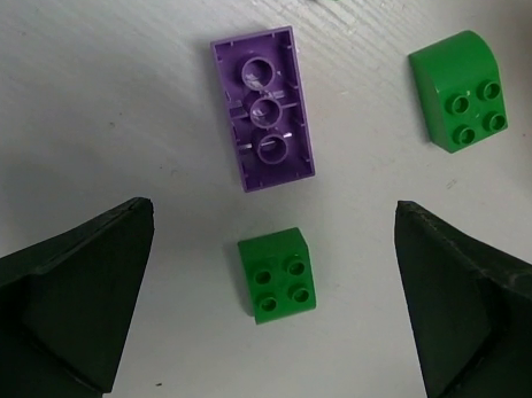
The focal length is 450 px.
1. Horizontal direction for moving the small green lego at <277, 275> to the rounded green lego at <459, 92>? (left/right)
Right
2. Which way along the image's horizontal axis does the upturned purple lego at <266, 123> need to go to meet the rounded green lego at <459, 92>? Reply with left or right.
Right
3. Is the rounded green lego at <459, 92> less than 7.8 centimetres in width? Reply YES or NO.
YES
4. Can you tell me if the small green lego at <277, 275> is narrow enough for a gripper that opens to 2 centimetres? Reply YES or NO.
NO
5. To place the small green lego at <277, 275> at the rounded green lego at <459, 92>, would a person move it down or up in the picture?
Up
